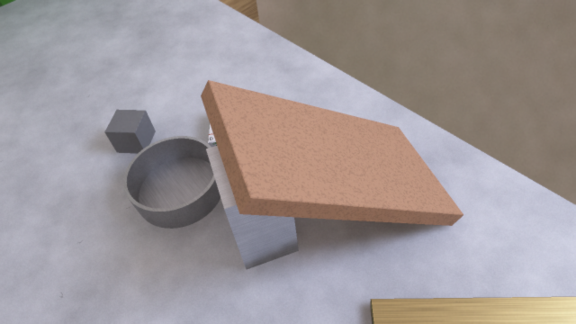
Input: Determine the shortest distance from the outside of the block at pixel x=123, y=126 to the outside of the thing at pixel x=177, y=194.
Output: around 2.1 cm
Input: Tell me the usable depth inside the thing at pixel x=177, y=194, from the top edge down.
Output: around 2.5 cm
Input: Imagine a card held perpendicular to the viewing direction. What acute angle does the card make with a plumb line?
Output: around 50 degrees
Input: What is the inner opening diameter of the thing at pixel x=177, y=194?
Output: around 7.3 cm
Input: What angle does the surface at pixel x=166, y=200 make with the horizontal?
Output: around 0 degrees
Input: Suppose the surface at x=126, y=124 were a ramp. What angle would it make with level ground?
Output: around 0 degrees
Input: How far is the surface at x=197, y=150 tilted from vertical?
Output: around 3 degrees
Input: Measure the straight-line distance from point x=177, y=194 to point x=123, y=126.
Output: around 8.4 cm
